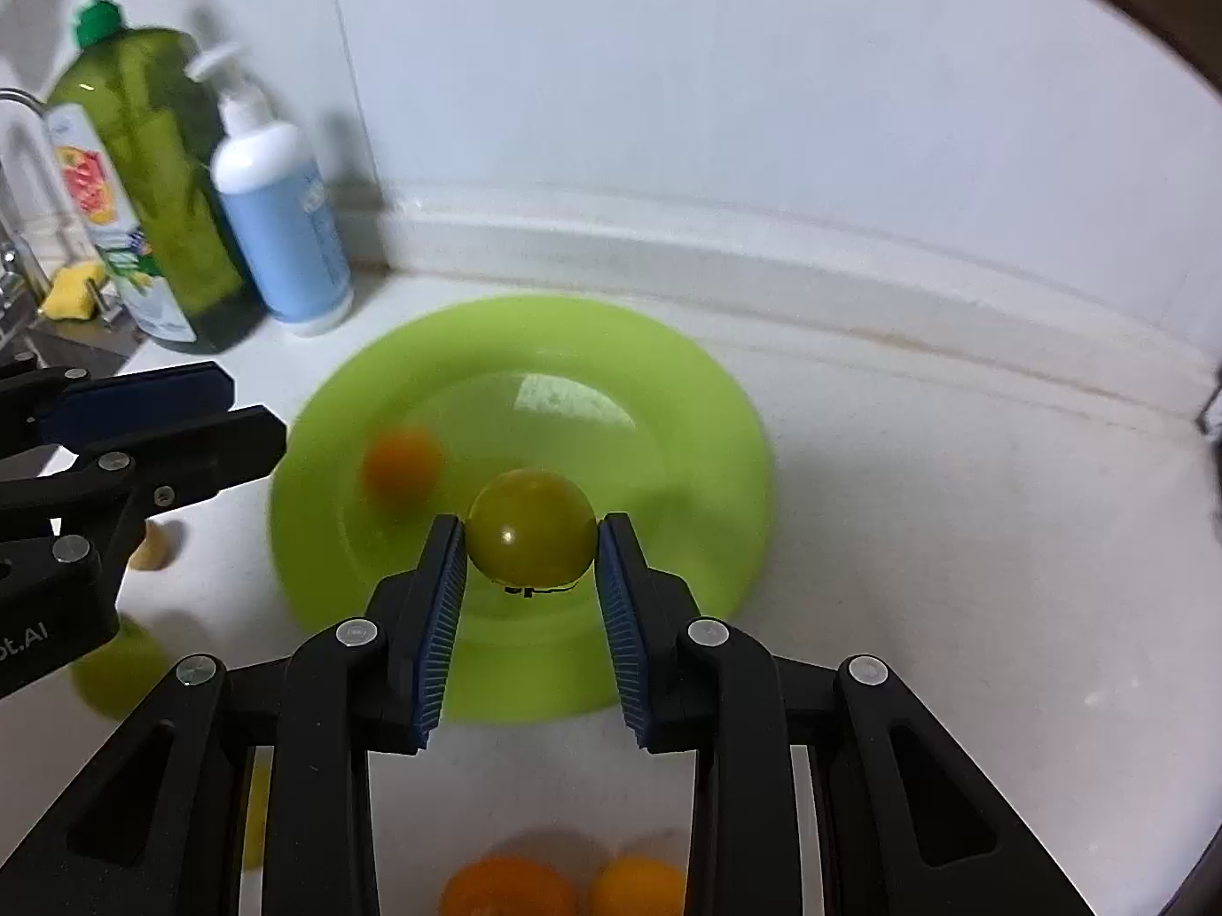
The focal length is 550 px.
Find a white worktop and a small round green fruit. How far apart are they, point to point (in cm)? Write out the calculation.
White worktop: at (967, 569), depth: about 18.4 cm
Small round green fruit: at (531, 520), depth: about 11.3 cm
Offset in the image plane: about 21.2 cm
Depth offset = 18.4 - 11.3 = 7.1 cm
Straight-line distance = sqrt(offset in the image plane^2 + depth offset^2) = sqrt(21.2^2 + 7.1^2) = 22.4 cm
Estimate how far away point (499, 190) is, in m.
0.33
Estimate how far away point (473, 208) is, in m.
0.34
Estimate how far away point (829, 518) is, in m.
0.22
